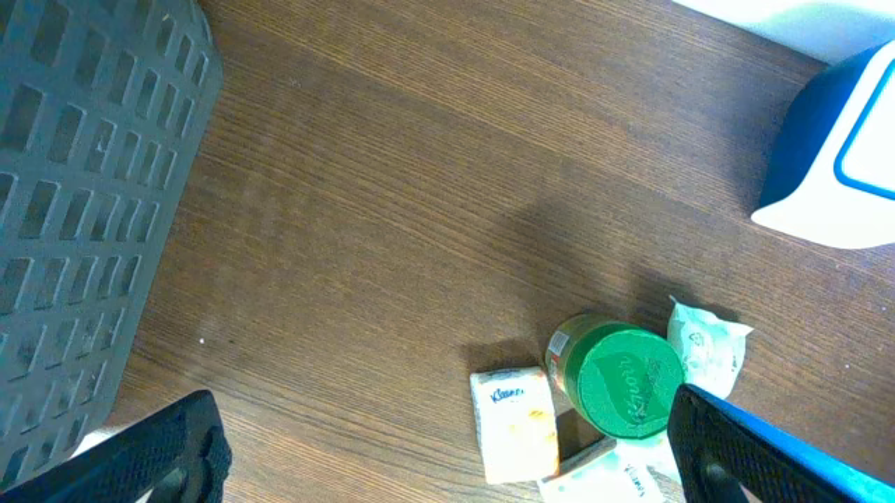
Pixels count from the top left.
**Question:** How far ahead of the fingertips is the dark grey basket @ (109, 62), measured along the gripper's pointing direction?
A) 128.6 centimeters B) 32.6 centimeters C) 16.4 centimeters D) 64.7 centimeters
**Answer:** C

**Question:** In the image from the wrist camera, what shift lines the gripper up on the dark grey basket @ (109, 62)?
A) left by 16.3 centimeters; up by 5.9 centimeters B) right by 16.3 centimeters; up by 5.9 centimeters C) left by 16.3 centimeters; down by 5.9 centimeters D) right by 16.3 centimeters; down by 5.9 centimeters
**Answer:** A

